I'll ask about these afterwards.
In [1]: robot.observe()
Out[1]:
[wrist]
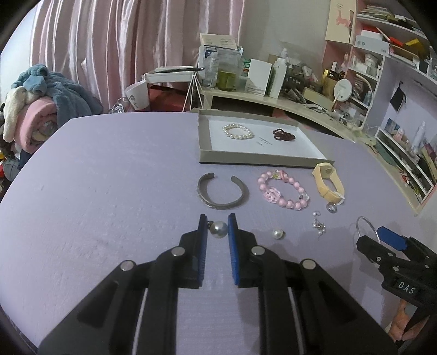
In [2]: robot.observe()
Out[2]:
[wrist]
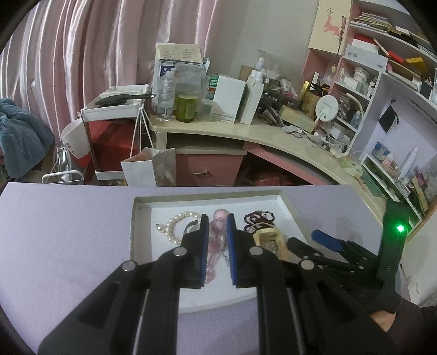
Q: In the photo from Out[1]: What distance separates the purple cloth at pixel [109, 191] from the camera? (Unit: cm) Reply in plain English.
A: Roughly 21.3 centimeters from the viewpoint.
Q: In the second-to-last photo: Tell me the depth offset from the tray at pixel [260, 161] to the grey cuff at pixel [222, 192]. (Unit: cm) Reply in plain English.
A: Estimated -5.0 centimeters.
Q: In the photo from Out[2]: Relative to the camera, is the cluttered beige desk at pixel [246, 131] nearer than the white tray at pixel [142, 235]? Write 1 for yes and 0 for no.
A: 0
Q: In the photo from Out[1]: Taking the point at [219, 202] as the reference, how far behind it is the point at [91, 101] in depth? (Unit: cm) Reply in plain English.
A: About 56.8 centimeters.
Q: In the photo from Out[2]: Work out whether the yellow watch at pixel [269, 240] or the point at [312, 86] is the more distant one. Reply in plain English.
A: the point at [312, 86]
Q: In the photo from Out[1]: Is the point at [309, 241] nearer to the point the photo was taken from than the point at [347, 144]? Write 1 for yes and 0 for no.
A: 1
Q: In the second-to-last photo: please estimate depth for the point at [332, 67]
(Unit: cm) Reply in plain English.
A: About 89.4 centimeters.
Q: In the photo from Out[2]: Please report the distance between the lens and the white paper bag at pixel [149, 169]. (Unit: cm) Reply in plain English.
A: Close to 51.2 centimeters.
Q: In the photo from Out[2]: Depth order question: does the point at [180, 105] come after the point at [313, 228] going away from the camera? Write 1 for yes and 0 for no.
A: 1
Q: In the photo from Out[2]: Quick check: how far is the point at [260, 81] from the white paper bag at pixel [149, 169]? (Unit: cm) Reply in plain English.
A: Roughly 70.6 centimeters in a straight line.
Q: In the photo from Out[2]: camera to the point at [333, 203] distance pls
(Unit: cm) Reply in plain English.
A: Its depth is about 40.4 centimeters.
